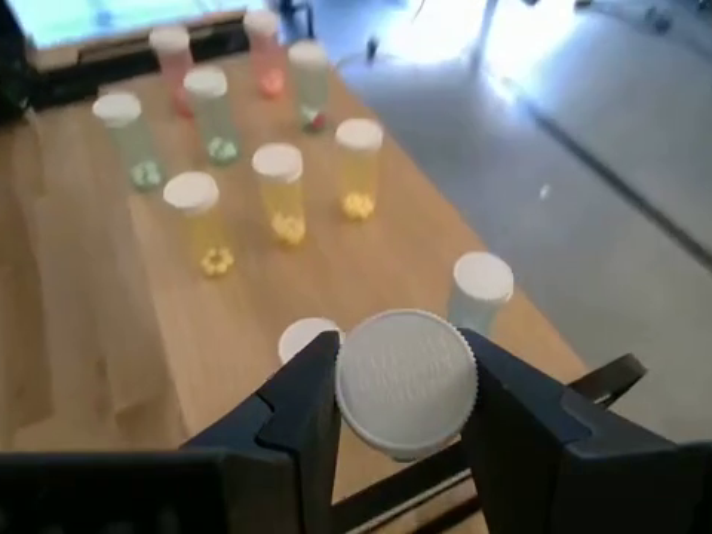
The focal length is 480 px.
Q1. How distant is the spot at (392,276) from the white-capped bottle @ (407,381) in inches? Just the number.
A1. 8.0

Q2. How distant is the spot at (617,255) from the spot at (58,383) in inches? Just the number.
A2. 64.9

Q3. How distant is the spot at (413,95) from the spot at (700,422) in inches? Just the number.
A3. 65.2

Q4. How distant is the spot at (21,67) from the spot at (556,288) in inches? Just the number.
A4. 56.5

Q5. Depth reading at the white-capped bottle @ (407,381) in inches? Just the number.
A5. 3.4

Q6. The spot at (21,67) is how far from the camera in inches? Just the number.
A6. 25.0

